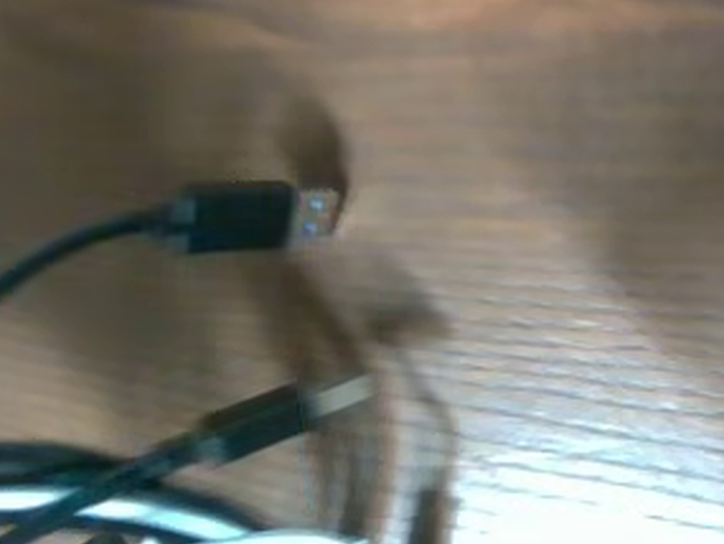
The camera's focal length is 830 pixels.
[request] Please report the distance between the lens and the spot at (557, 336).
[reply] 17.4 cm
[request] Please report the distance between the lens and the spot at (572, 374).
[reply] 17.2 cm
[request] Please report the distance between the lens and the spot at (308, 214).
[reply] 20.3 cm
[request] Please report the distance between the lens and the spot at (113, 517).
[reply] 16.1 cm
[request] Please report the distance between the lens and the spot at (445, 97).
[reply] 19.0 cm
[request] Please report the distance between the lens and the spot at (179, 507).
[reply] 16.6 cm
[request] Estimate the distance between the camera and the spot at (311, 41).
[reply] 21.0 cm
